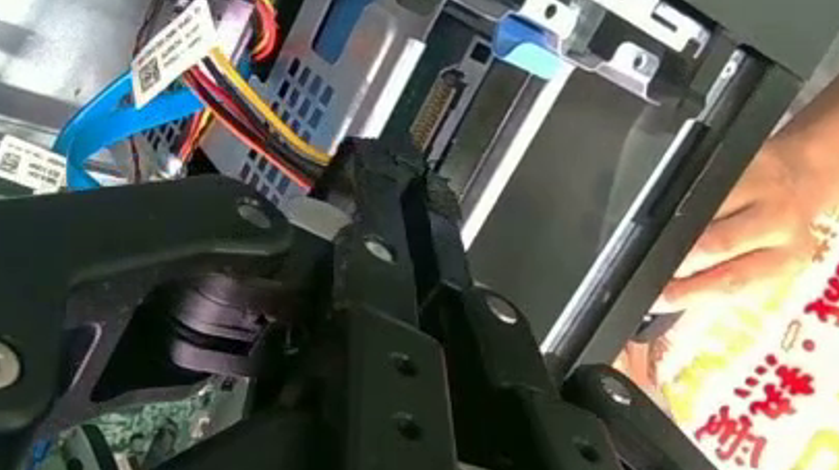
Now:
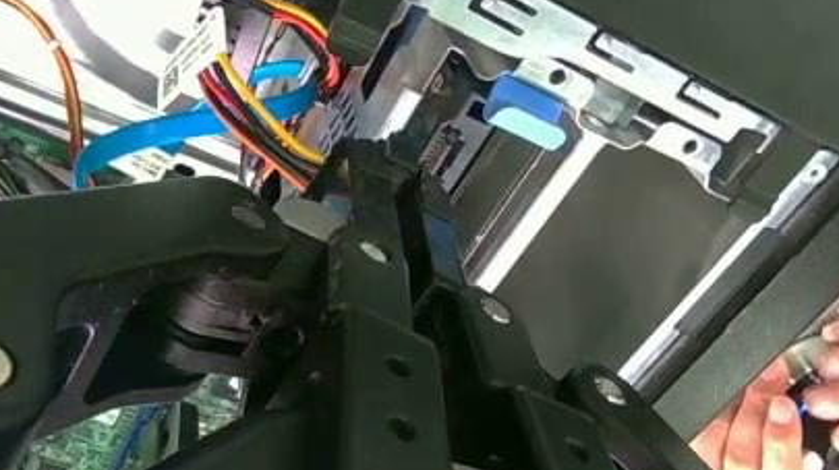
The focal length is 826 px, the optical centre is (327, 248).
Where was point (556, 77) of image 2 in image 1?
[549, 12]
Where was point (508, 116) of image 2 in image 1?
[522, 51]
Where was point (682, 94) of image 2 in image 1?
[654, 13]
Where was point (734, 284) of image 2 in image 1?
[675, 174]
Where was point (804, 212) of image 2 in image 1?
[724, 103]
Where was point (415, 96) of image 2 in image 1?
[419, 46]
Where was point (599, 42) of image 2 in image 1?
out of view
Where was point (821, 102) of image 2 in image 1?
[748, 8]
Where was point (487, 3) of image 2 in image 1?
out of view
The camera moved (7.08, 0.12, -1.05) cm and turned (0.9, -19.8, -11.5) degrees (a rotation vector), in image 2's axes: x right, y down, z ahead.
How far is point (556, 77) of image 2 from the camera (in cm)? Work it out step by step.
In image 1: (549, 12)
Lens distortion: small
Without the rotation = (549, 12) rotated by (-0.9, 19.8, 11.5) degrees = (952, 73)
Shift in x = 952 - 556 = 396 px
Pixels from centre = 952 - 327 = 625 px
Depth = (focal length * move right - pixels from centre * move ahead) / shift = (826 * 7.08 - 625 * (-1.05)) / 396 = (5848.08 - (-656.25)) / 396 = 6504.33 / 396 = 16.4 cm
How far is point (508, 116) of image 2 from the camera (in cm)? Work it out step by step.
In image 1: (522, 51)
Lens distortion: small
Without the rotation = (522, 51) rotated by (-0.9, 19.8, 11.5) degrees = (905, 114)
Shift in x = 905 - 508 = 397 px
Pixels from centre = 905 - 327 = 578 px
Depth = (focal length * move right - pixels from centre * move ahead) / shift = (826 * 7.08 - 578 * (-1.05)) / 397 = (5848.08 - (-606.9)) / 397 = 6454.98 / 397 = 16.3 cm
